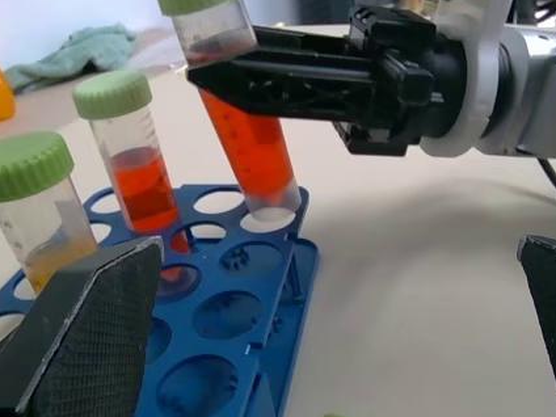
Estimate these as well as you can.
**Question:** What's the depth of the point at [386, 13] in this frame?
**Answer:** 219mm

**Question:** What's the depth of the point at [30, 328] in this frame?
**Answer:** 67mm

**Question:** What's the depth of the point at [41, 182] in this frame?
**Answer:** 174mm

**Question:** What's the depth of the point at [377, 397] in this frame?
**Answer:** 206mm

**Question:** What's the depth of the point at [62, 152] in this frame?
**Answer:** 182mm

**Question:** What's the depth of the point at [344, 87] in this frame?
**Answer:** 203mm

